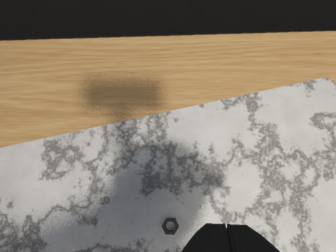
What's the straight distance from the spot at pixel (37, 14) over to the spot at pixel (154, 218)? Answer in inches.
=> 28.6
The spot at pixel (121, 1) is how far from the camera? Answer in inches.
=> 28.8
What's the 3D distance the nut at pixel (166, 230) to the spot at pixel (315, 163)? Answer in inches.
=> 7.0
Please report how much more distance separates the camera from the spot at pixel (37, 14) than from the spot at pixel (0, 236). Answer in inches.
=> 18.9
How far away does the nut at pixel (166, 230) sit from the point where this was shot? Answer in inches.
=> 11.6
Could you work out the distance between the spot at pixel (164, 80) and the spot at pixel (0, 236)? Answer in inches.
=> 9.9
